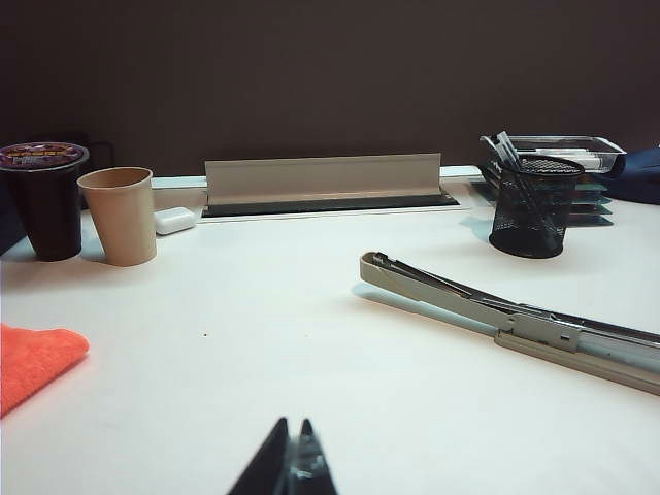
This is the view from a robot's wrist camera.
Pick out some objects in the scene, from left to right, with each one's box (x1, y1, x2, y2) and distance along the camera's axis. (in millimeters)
1. orange cloth: [0, 324, 89, 416]; 339 mm
2. black plastic cup: [0, 142, 89, 261]; 488 mm
3. brown paper cup: [77, 167, 157, 266]; 492 mm
4. black mesh pen holder: [489, 155, 584, 258]; 518 mm
5. clear plastic tray: [509, 135, 625, 173]; 659 mm

